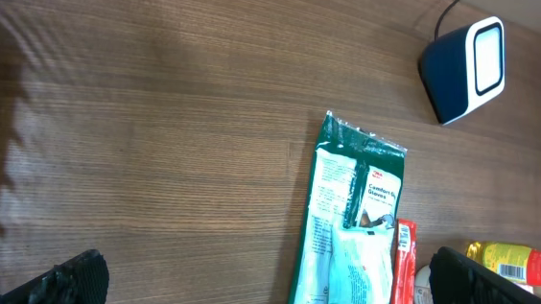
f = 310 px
**Question:** Compute the x-y correction (tool frame, no approach) needed to point the gripper at the bottle at pixel column 528, row 266.
a) left by 31.3 centimeters and up by 21.1 centimeters b) right by 31.3 centimeters and down by 21.1 centimeters c) right by 31.3 centimeters and up by 21.1 centimeters d) left by 31.3 centimeters and down by 21.1 centimeters
**Answer:** b

**Question:** Along the direction of approach, how far does the bottle at pixel column 528, row 266 lie ahead of the tips?
a) 12.7 centimeters b) 20.7 centimeters
**Answer:** b

